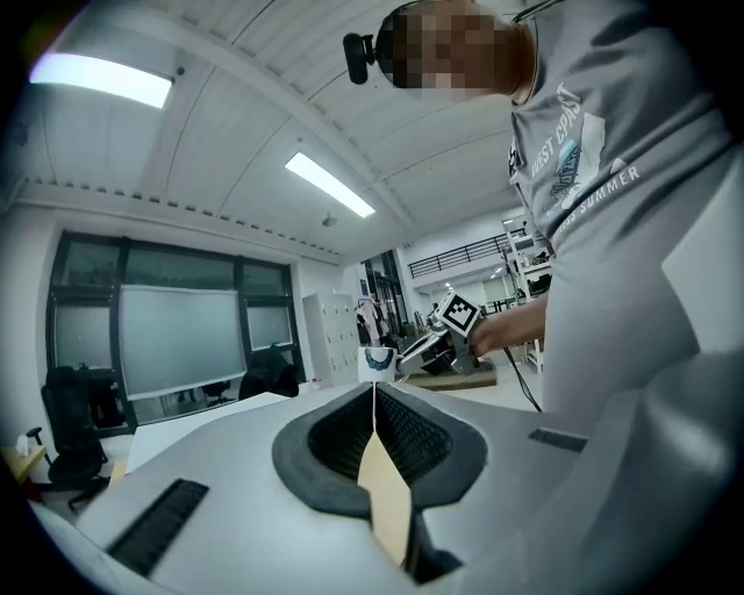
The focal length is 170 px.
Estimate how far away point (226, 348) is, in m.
2.043
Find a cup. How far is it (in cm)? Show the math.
Position in the image: (374, 359)
Endpoints: (357, 364), (395, 364)
Size in the image = 395 − 357 = 38 px
True size ≈ 7.4 cm
Depth = focal length × true size / size in the image = 170 × 7.4 / 38 = 33.1 cm
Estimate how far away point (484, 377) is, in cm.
228.5
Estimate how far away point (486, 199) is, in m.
2.573
